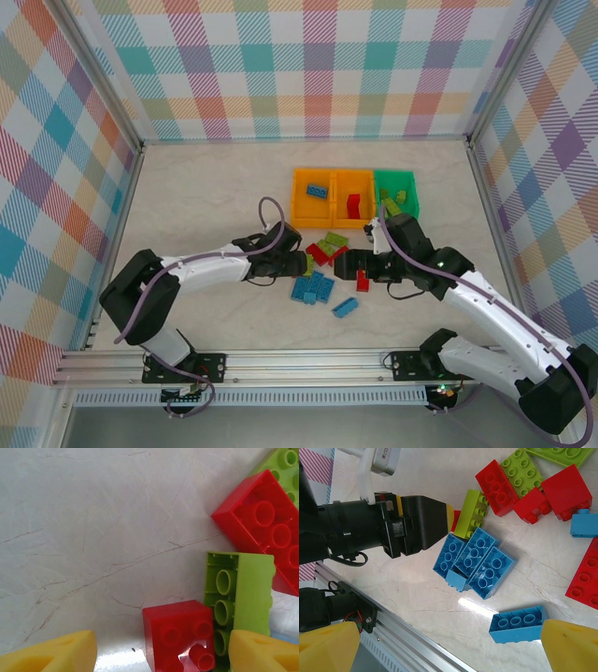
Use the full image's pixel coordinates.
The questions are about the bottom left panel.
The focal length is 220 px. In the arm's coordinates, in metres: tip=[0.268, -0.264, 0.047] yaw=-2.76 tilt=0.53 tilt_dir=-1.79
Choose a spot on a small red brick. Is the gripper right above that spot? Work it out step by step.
Small red brick: pixel (178, 639)
Spot straight below the gripper: (155, 633)
Error right in the picture ≈ 0.011 m
Error up in the picture ≈ -0.004 m
Picture right, in the arm's axes = (cos(yaw), sin(yaw)) = (cos(-2.76), sin(-2.76)) = (-0.928, -0.372)
Picture up, in the arm's axes = (-sin(yaw), cos(yaw)) = (0.372, -0.928)
Move = error right * picture right + error up * picture up = 0.011 * (-0.928, -0.372) + (-0.004) * (0.372, -0.928) = (-0.012, 0.000) m
Target = tip + move = (0.268, -0.264) + (-0.012, 0.000) = (0.256, -0.264) m
Length of the move = sqrt((-0.012)^2 + 0.000^2) = 0.012 m
Lined up (within 0.02 m)? 0.012 < 0.02, so yes
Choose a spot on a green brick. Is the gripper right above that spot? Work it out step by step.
Green brick: pixel (241, 602)
Spot straight below the gripper: (155, 633)
Error right in the picture ≈ 0.036 m
Error up in the picture ≈ 0.014 m
Picture right, in the arm's axes = (cos(yaw), sin(yaw)) = (cos(-2.76), sin(-2.76)) = (-0.928, -0.372)
Picture up, in the arm's axes = (-sin(yaw), cos(yaw)) = (0.372, -0.928)
Move = error right * picture right + error up * picture up = 0.036 * (-0.928, -0.372) + 0.014 * (0.372, -0.928) = (-0.028, -0.026) m
Target = tip + move = (0.268, -0.264) + (-0.028, -0.026) = (0.240, -0.290) m
Length of the move = sqrt((-0.028)^2 + (-0.026)^2) = 0.038 m
Lined up (within 0.02 m)? 0.038 >= 0.02, so no
